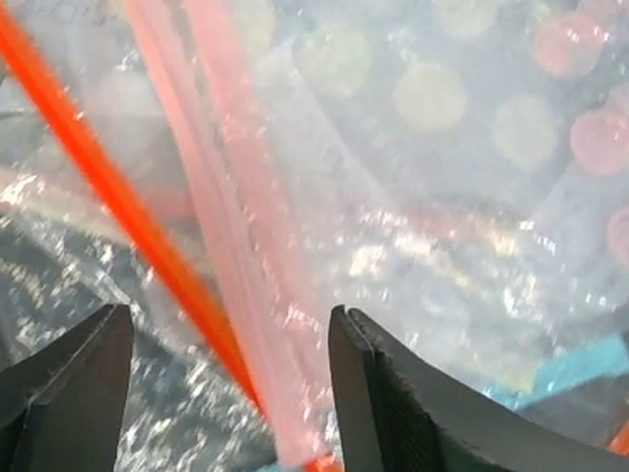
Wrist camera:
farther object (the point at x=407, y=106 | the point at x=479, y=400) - The point at x=407, y=106.
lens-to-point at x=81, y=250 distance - 24.5 cm.
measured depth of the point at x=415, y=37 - 26.7 cm.
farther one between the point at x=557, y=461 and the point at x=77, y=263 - The point at x=77, y=263.
